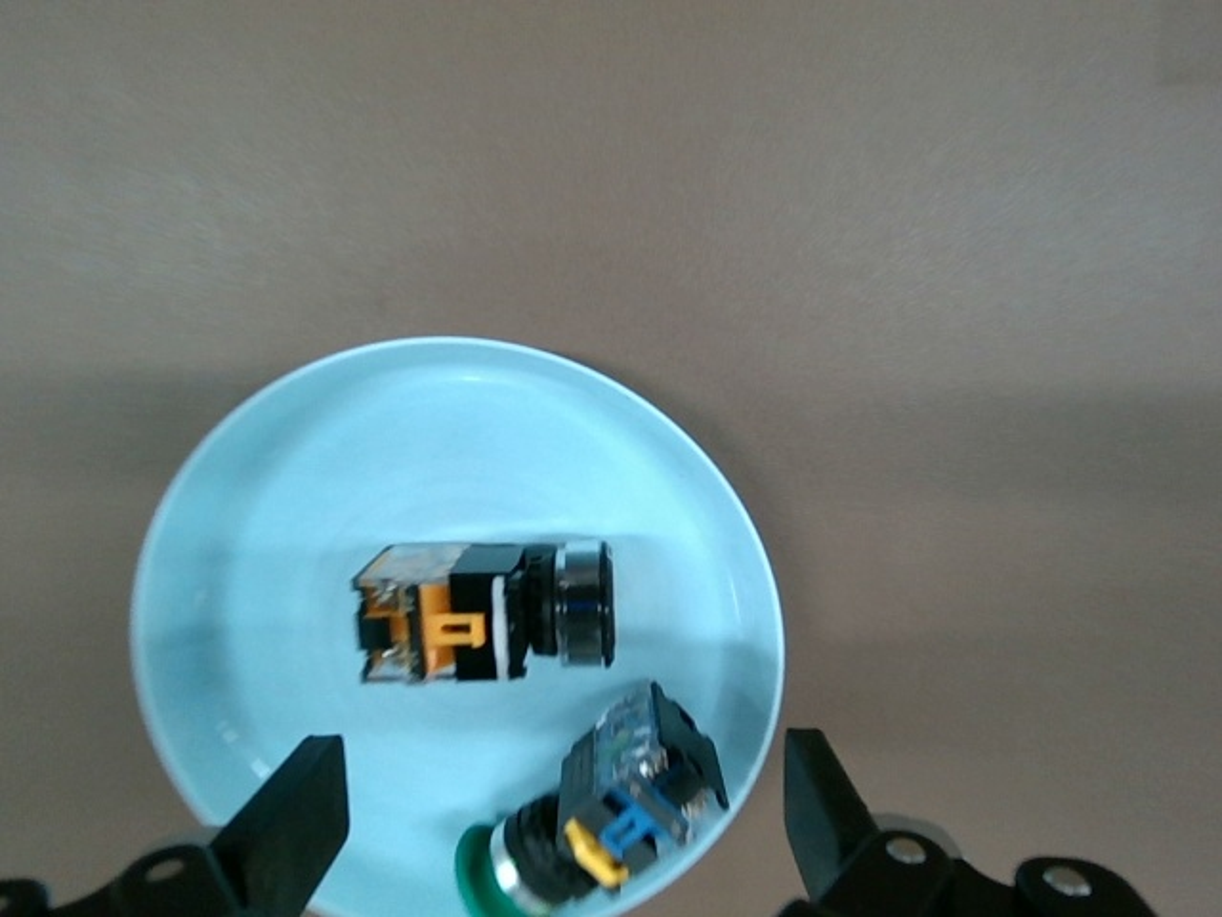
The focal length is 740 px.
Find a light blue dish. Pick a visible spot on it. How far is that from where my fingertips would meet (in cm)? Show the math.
Where the fingertips would meet: at (570, 746), depth ≈ 16.4 cm
Light blue dish: at (430, 438), depth ≈ 21.3 cm
Ahead = object depth − fingertip depth = 21.3 − 16.4 = 4.9 cm
Right of the fingertips ≈ -4.3 cm
Down from the fingertips ≈ -7.0 cm
Total distance = √(ahead² + right² + down²) = √(4.9² + (-4.3)² + (-7.0)²) = 9.6 cm
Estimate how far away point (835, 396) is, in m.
0.214
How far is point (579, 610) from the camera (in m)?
0.191
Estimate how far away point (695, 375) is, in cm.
21.3
